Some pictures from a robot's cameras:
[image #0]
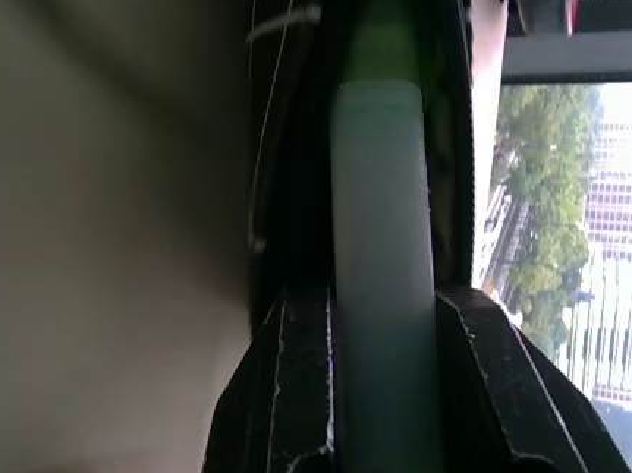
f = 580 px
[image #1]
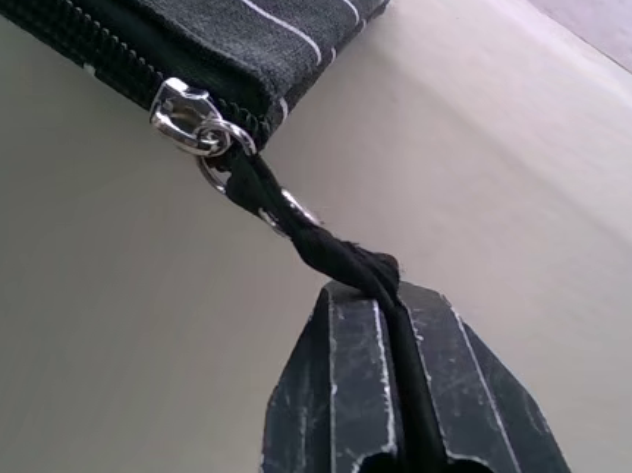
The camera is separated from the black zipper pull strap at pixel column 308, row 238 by 8.1 centimetres.
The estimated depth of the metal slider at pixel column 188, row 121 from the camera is 9.0 centimetres.
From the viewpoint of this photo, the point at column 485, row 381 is 6.5 centimetres away.
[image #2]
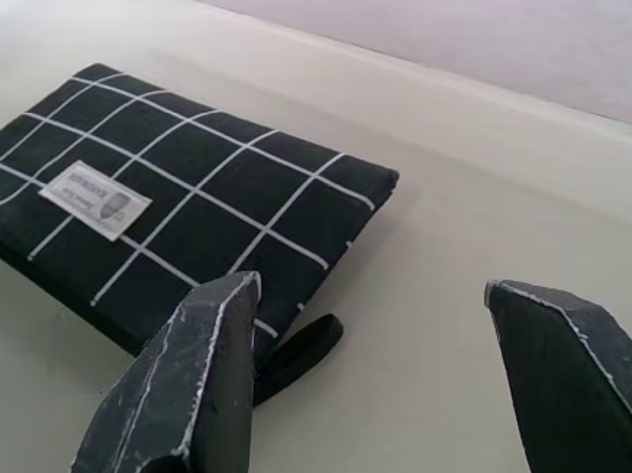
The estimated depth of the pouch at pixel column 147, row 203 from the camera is 24.5 centimetres.
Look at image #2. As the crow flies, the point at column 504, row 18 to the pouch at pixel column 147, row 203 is 22.9 centimetres.
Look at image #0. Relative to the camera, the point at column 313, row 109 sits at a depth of 9.3 centimetres.
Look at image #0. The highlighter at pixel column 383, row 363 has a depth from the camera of 7.9 centimetres.
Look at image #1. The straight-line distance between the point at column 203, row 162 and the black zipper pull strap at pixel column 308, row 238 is 2.5 centimetres.
